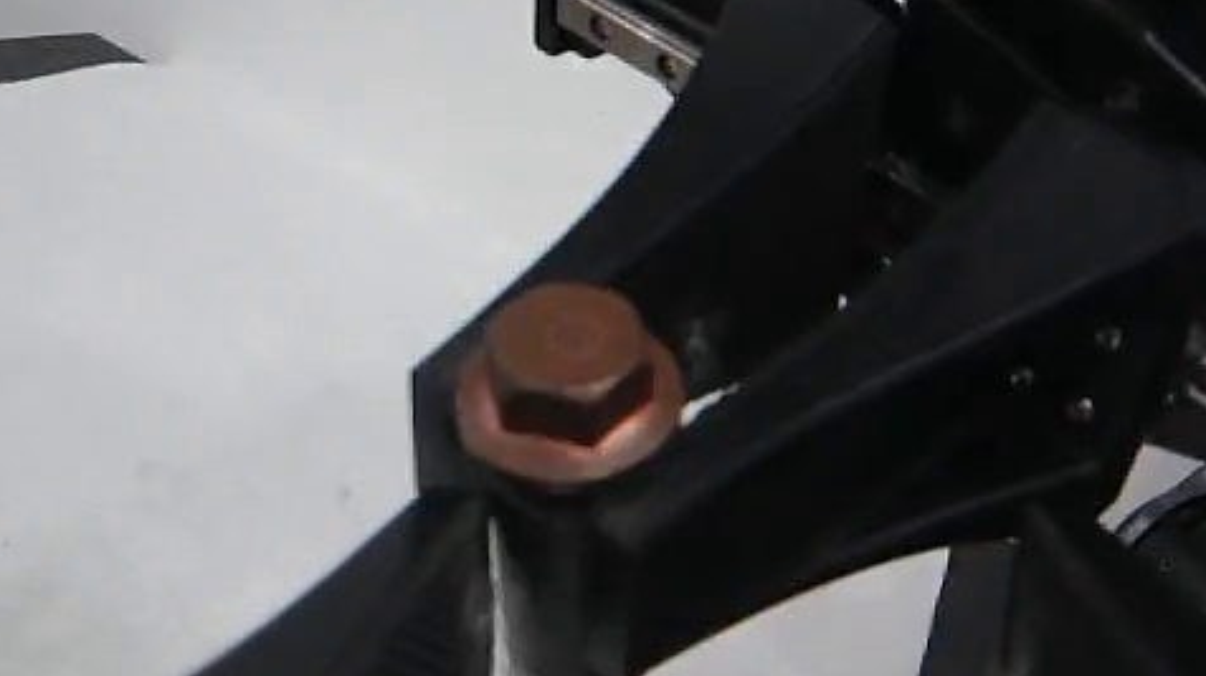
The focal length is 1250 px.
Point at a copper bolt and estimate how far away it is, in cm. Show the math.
Position in the image: (568, 396)
Edge pixels: (459, 384), (682, 384)
Size in the image = 682 - 459 = 223 px
True size ~ 2.0 cm
Depth = focal length * true size / size in the image = 1250 * 2.0 / 223 = 11.2 cm
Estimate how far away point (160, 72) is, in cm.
83.4
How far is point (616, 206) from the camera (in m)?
0.134
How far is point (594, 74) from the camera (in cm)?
76.1
